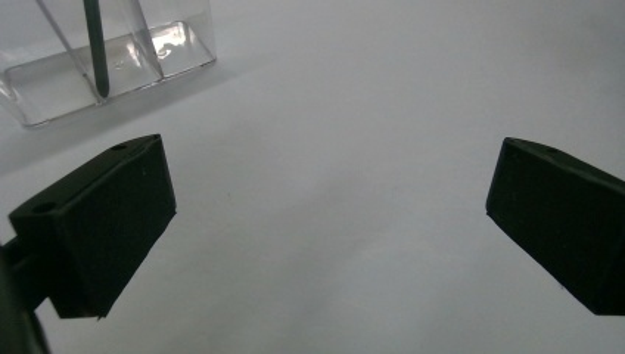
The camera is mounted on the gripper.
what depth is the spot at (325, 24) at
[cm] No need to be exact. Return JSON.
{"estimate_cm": 28}

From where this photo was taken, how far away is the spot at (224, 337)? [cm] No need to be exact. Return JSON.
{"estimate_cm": 15}

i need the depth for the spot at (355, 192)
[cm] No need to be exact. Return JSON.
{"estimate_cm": 20}

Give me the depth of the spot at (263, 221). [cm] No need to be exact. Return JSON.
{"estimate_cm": 18}

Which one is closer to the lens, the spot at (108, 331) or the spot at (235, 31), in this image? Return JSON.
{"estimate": "spot at (108, 331)"}

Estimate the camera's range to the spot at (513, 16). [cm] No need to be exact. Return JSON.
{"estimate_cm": 33}

